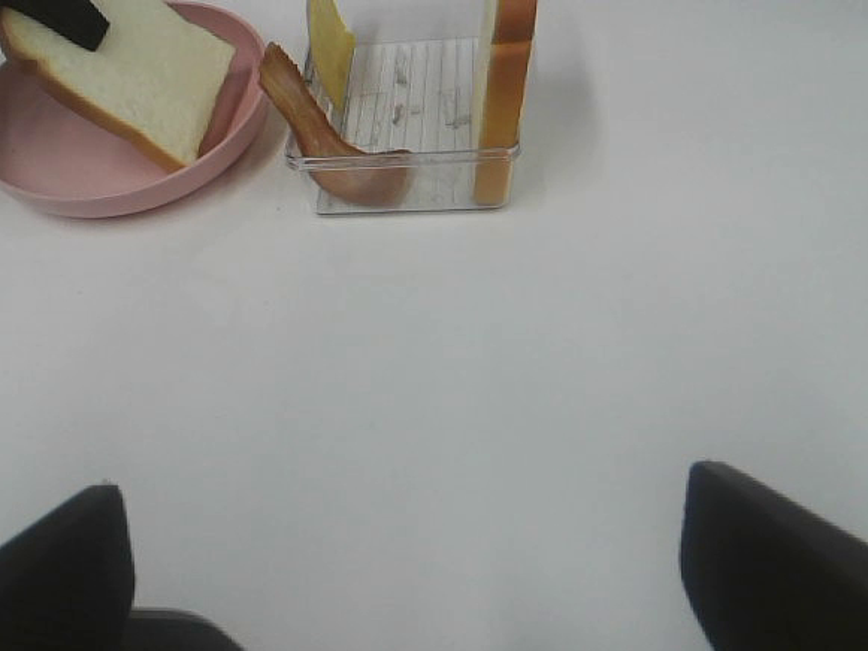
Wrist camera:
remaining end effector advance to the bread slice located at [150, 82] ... 0.40 m
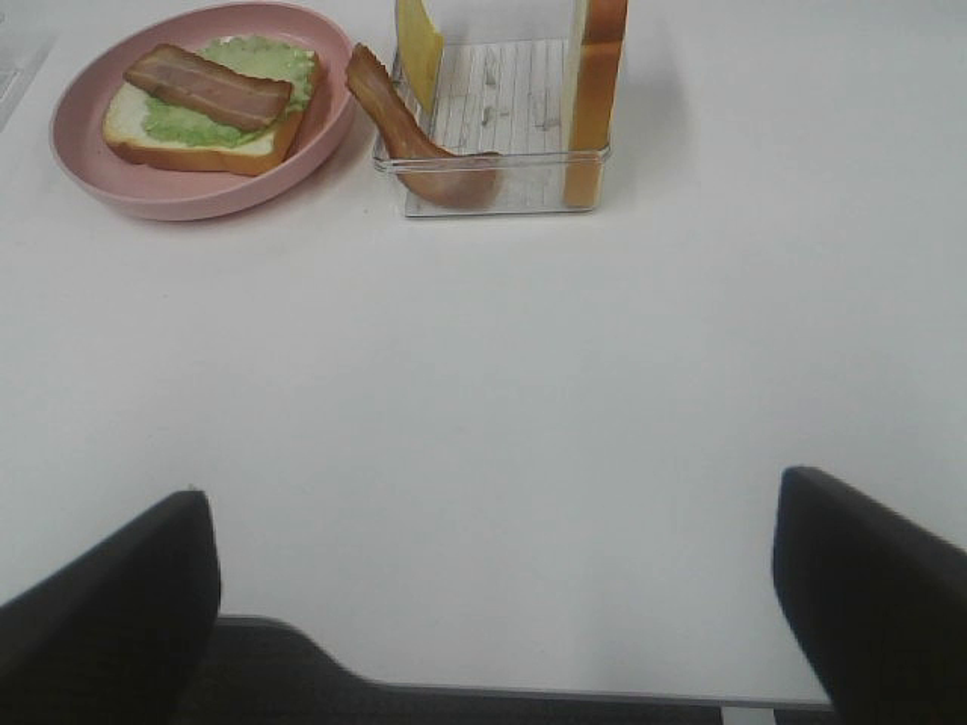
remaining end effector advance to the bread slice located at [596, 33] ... 0.28 m
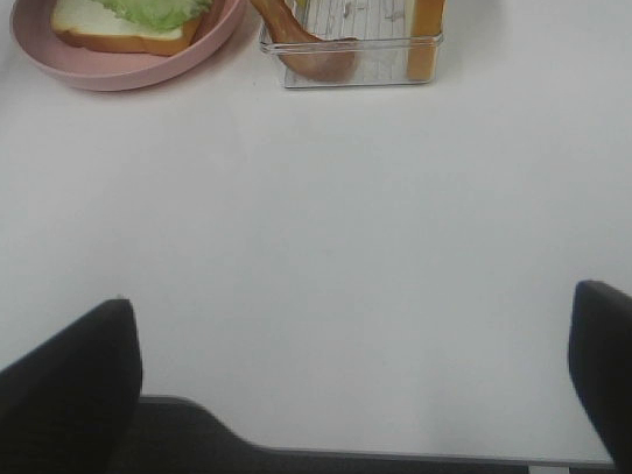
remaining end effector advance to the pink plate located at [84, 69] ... 0.39 m
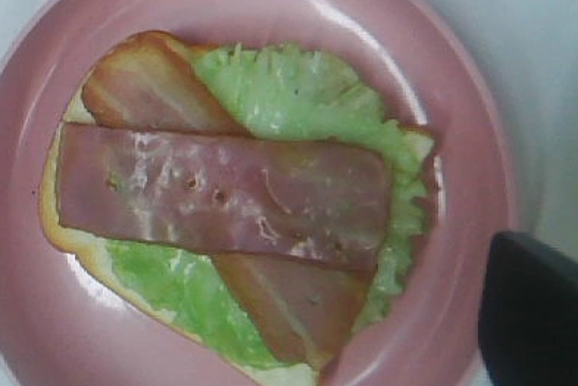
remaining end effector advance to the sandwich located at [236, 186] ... 0.13 m
